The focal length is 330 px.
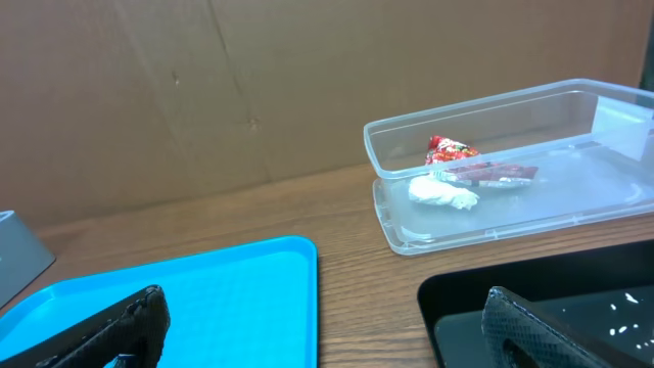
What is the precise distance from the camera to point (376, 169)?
35.7cm

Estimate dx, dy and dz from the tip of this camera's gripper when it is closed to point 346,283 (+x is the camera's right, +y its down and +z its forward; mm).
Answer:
(25, 76, 268)

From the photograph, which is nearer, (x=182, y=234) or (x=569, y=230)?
(x=569, y=230)

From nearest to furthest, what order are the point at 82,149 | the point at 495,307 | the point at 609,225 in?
the point at 495,307 → the point at 609,225 → the point at 82,149

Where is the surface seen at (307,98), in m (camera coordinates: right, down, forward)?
(-0.030, -0.146, 0.578)

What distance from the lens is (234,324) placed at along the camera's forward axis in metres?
0.34

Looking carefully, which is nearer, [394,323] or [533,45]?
[394,323]

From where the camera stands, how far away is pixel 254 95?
576mm

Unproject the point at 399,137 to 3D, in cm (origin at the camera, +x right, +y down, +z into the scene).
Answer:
(11.3, -6.8, 49.8)

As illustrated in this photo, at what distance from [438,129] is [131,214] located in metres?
0.62

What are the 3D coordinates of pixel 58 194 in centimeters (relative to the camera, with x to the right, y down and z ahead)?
(-55.0, 2.5, 68.0)

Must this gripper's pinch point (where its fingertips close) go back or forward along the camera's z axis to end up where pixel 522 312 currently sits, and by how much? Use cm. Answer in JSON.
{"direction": "back", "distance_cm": 1.8}

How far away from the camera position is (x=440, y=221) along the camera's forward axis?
0.37 m

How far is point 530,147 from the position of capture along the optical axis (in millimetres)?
323

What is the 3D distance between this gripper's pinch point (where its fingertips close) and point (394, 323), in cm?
23.8

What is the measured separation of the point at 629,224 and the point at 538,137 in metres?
0.19

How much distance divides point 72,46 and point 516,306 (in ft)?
2.29

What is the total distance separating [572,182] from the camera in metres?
0.35

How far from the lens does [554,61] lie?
0.54 meters

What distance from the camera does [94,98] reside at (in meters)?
0.58

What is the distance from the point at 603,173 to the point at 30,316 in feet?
2.35

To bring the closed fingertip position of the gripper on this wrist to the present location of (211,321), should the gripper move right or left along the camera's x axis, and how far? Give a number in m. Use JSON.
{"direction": "left", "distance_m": 0.122}

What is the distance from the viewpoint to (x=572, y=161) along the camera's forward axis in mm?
336

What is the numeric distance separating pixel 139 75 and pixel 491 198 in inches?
22.50

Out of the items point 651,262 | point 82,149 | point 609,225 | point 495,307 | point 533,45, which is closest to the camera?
point 495,307

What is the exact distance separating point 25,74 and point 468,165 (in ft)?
2.35

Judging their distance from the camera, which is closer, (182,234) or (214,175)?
(182,234)
